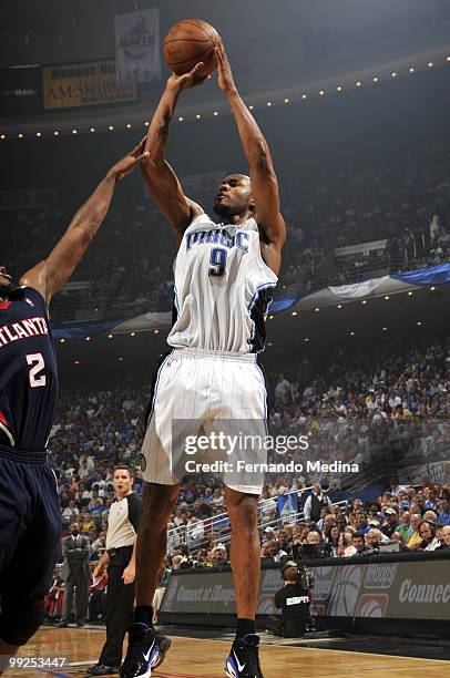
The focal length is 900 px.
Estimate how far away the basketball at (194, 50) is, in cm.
478.5
